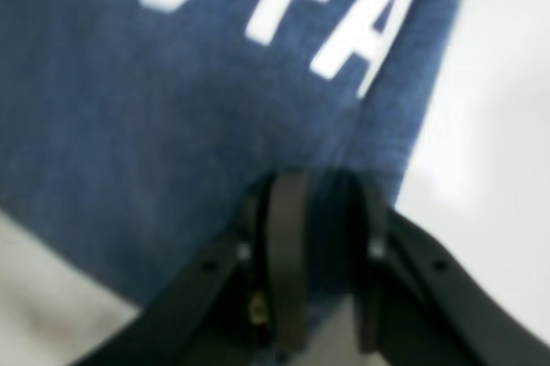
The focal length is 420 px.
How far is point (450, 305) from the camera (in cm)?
6.9
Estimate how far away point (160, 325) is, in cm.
6.6
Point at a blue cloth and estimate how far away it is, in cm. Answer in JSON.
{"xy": [24, 108], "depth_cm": 14.1}
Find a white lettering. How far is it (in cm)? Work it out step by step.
Pixel: (357, 38)
Edge pixels: (354, 2), (399, 28)
Size in the image = sqrt((399 - 354)^2 + (28 - 2)^2) = 52 px
True size ≈ 1.6 cm
Distance = focal length * true size / size in the image = 420 * 1.6 / 52 = 12.9 cm
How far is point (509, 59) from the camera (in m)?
0.119
